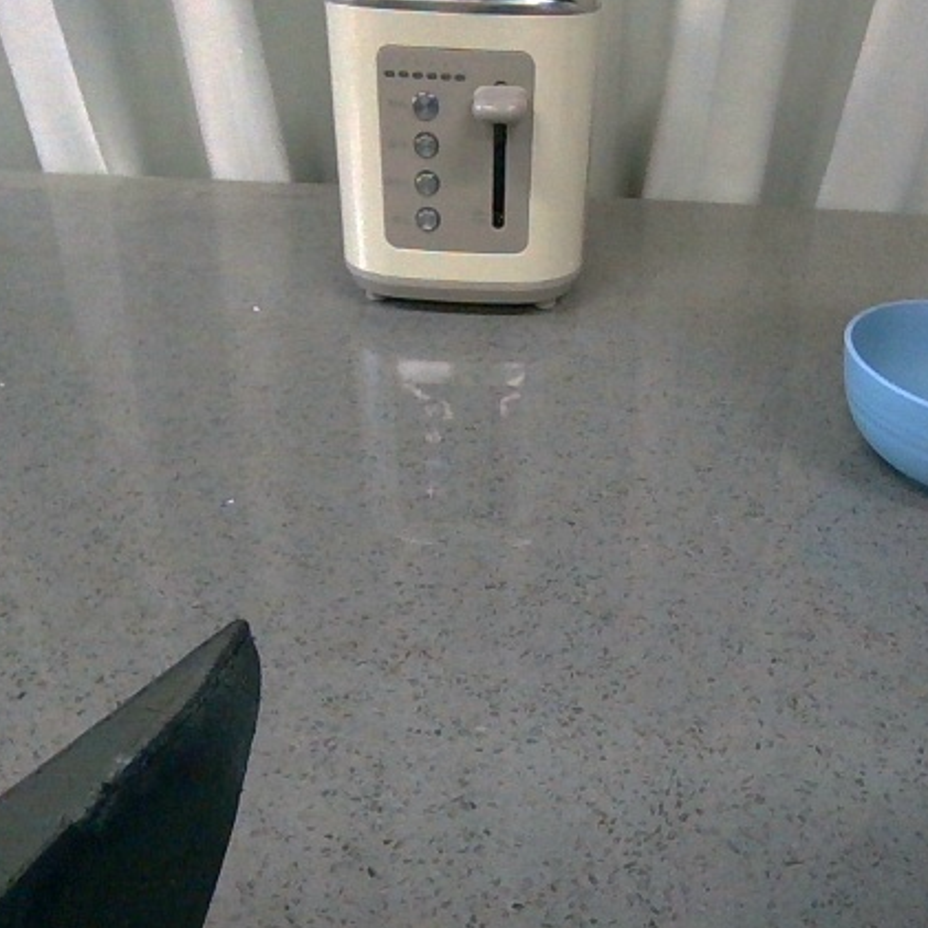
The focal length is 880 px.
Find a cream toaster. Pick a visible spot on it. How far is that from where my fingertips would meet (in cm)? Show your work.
Where the fingertips would meet: at (612, 654), depth ≈ 10.2 cm
Cream toaster: at (459, 58), depth ≈ 45.5 cm
Ahead = object depth - fingertip depth = 45.5 - 10.2 = 35.3 cm
Right of the fingertips ≈ -4.8 cm
Down from the fingertips ≈ -23.5 cm
Total distance = √(ahead² + right² + down²) = √(35.3² + (-4.8)² + (-23.5)²) = 42.7 cm
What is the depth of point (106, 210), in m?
0.72
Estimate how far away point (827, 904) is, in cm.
22.7
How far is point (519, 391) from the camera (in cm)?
46.8
